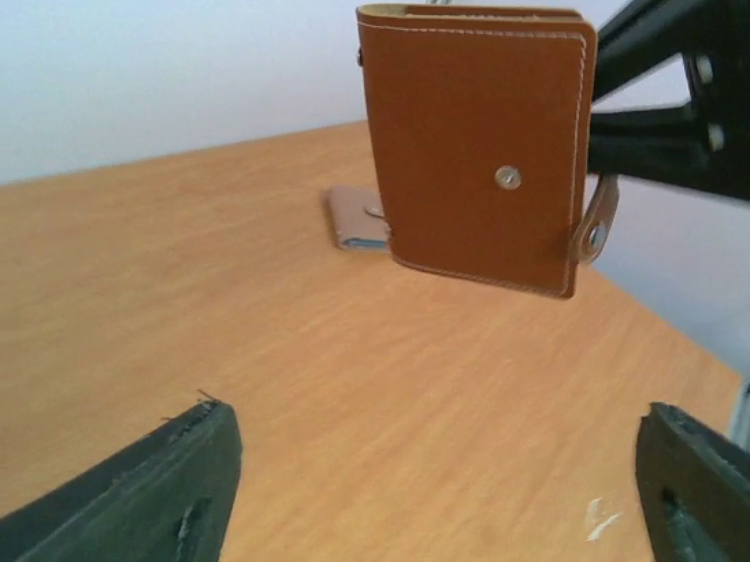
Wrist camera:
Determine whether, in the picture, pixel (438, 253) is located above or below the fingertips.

Pixel (438, 253) appears above the fingertips in the picture.

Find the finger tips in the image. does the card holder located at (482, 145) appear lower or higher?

In the image, the card holder located at (482, 145) appears higher than the finger tips.

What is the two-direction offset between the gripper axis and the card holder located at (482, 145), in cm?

It's 1.3 cm right and 2.5 cm up in the gripper's frame.

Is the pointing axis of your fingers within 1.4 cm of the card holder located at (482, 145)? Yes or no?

No

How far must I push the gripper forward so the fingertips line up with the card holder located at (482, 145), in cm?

Around 9.8 cm forward.

